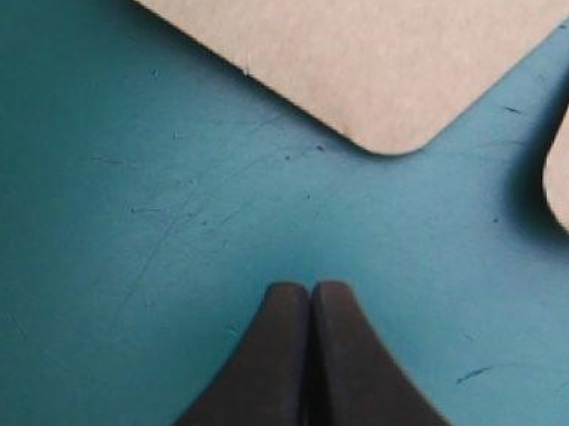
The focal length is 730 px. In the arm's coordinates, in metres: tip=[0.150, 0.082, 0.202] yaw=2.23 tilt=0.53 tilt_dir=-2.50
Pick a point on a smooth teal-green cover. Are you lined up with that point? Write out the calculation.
Smooth teal-green cover: pixel (69, 199)
Where the gripper would land: (296, 300)
Offset right in the image ≈ -0.078 m
Offset up in the image ≈ 0.032 m
Image right, in the arm's axes = (cos(yaw), sin(yaw)) = (cos(2.23), sin(2.23)) = (-0.612, 0.790)
Image up, in the arm's axes = (-sin(yaw), cos(yaw)) = (-0.790, -0.612)
Move = offset right × image right + offset up × image up = -0.078 × (-0.612, 0.790) + 0.032 × (-0.790, -0.612) = (0.022, -0.081) m
New position = tip + move = (0.150, 0.082) + (0.022, -0.081) = (0.172, 0.001) m
Length of the move = √(0.022² + (-0.081)²) = 0.084 m
Lined up (within 0.02 m)? 0.084 ≥ 0.02, so no
